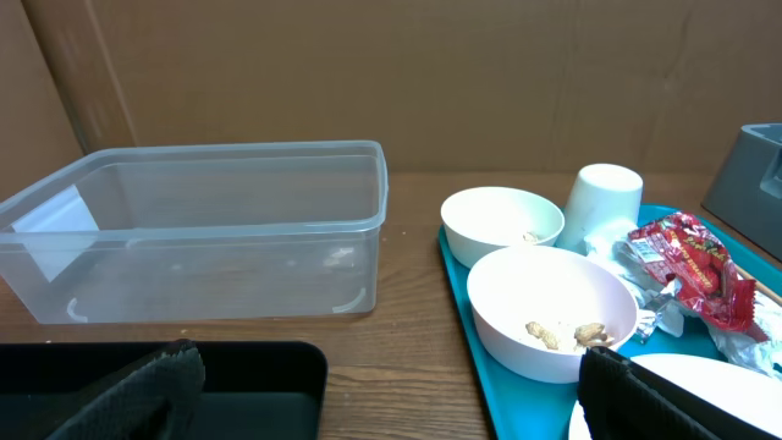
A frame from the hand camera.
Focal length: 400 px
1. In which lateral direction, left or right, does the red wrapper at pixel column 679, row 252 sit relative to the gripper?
right
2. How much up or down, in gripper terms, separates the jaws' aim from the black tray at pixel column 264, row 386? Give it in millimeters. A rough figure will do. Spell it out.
down one hundred fifty-three millimetres
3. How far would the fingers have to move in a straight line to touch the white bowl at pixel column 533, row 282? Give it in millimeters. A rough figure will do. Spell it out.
two hundred seventy-eight millimetres
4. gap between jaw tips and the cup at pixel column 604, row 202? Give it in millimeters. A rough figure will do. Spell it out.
three hundred fifty millimetres
